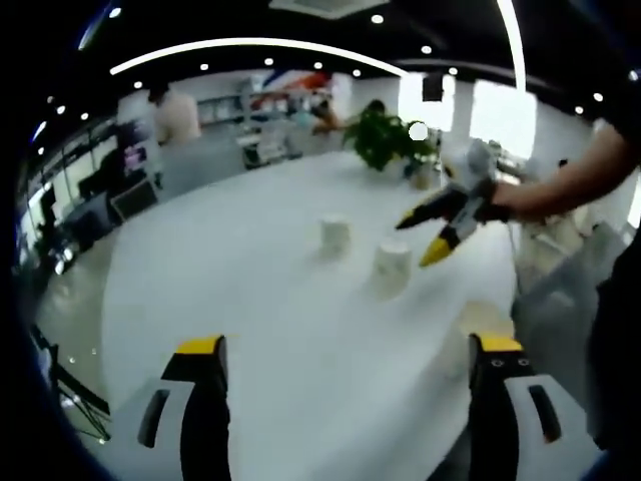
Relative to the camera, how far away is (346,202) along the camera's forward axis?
0.66m

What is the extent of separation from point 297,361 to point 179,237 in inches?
20.05

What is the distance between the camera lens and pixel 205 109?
317.7cm

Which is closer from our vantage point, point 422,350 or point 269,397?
point 269,397

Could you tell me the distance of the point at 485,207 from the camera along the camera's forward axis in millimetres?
248

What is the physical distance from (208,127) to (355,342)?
509.7 centimetres

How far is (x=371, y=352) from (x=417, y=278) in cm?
17.8

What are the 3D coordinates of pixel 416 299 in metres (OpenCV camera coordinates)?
(0.124, 0.089, 0.339)

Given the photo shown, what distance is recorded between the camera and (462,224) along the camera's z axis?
254mm

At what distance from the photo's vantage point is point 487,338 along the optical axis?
8.7 centimetres

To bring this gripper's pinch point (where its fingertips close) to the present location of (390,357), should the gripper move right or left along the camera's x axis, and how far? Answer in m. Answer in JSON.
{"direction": "right", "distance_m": 0.066}

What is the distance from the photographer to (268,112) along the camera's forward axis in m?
4.13

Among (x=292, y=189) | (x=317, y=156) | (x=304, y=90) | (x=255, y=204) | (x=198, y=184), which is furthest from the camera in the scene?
(x=304, y=90)

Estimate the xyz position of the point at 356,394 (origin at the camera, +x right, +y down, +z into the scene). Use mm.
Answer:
(16, 177, 211)

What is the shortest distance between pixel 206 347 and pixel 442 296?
1.177ft

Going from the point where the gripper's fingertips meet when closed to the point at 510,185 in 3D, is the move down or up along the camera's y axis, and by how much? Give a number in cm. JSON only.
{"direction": "up", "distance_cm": 14.6}

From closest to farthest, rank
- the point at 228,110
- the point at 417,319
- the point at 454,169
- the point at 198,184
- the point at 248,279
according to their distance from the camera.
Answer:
the point at 454,169
the point at 417,319
the point at 248,279
the point at 198,184
the point at 228,110

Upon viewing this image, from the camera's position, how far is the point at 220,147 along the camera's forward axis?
0.89 meters

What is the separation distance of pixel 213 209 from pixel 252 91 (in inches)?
192.13

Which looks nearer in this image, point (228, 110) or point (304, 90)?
point (228, 110)

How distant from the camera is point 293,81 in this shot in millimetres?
4143

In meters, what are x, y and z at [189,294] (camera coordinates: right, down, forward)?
(-0.295, 0.091, 0.325)

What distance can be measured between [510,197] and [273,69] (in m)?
5.83

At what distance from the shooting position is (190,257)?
41.5 centimetres

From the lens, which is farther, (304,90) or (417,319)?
(304,90)

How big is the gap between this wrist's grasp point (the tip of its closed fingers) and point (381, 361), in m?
0.17

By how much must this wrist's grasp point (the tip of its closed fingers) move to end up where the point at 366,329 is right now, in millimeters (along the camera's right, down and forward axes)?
(36, 69, 168)
